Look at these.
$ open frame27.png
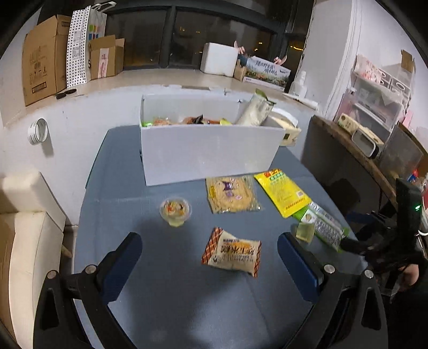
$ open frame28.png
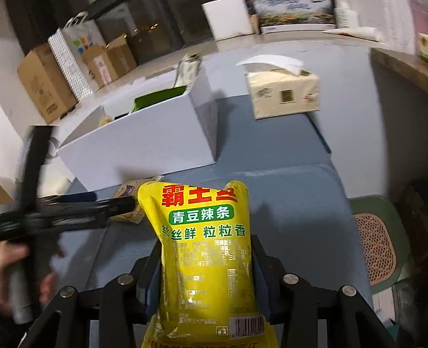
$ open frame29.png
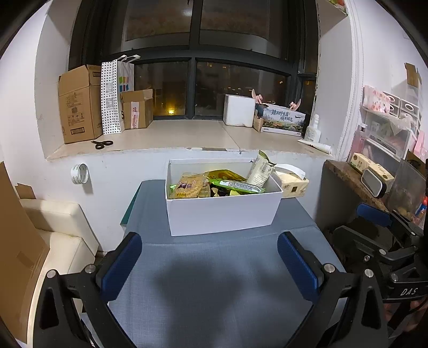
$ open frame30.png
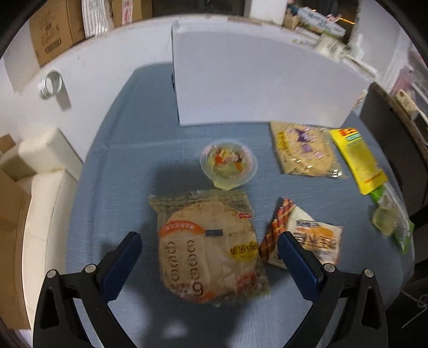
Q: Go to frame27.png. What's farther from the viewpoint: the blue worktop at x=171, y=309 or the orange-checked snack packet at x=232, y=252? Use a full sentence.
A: From the camera's viewpoint, the farther of the blue worktop at x=171, y=309 and the orange-checked snack packet at x=232, y=252 is the orange-checked snack packet.
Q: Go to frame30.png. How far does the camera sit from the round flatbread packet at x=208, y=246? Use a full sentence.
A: The range from the camera to the round flatbread packet at x=208, y=246 is 4.2 inches.
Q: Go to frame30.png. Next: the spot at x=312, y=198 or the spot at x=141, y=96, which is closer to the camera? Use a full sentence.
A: Of the spot at x=312, y=198 and the spot at x=141, y=96, the lower depth value goes to the spot at x=312, y=198.
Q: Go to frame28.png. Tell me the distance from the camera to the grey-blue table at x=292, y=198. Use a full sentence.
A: Looking through the camera, the grey-blue table at x=292, y=198 is about 8.9 inches away.
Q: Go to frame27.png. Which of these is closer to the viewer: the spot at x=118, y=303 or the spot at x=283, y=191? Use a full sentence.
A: Of the spot at x=118, y=303 and the spot at x=283, y=191, the camera is closer to the spot at x=118, y=303.
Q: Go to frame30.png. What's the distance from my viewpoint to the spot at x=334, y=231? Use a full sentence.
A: The spot at x=334, y=231 appears at a camera distance of 4.5 inches.
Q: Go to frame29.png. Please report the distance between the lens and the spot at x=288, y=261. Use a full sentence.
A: The distance from the camera to the spot at x=288, y=261 is 3.6 inches.
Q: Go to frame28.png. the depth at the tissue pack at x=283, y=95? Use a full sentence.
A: The camera sees the tissue pack at x=283, y=95 at a depth of 13.2 inches.
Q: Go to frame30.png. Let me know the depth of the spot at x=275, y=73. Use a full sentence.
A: The spot at x=275, y=73 has a depth from the camera of 5.3 inches.
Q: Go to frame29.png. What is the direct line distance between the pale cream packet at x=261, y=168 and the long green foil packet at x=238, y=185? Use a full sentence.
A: The distance from the pale cream packet at x=261, y=168 to the long green foil packet at x=238, y=185 is 3.9 inches.
